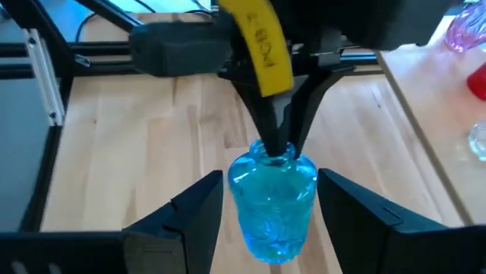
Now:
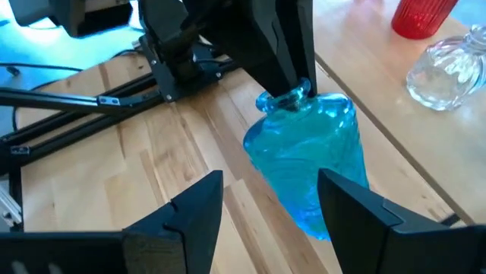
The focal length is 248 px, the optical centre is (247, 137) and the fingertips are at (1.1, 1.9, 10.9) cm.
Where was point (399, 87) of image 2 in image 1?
[461, 136]
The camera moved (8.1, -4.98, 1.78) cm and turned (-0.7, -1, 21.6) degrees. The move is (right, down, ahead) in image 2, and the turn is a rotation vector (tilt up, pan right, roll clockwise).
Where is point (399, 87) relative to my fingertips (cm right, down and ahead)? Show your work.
In image 1: (461, 136)
Lens distortion: small
Corrected for the turn = (461, 136) rotated by (0.7, 1, -21.6) degrees = (453, 52)
Shift in x = 453 − 399 = 54 px
Pixels from centre = 453 − 247 = 206 px
Depth = (focal length × move right − pixels from centre × move ahead) ÷ shift = (248 × 8.1 − 206 × 1.78) ÷ 54 = (2008.8 − 366.68) ÷ 54 = 1642.12 ÷ 54 = 30.4 cm
Right of the camera ≈ 18.9 cm
Down from the camera ≈ -6.1 cm
Offset = (right, down, depth) − fingertips = (18.9, -6.1, 30.4) − (1.1, 1.9, 10.9) = (17.8, -8.0, 19.5) cm
Would the fingertips close on that exact spot? no
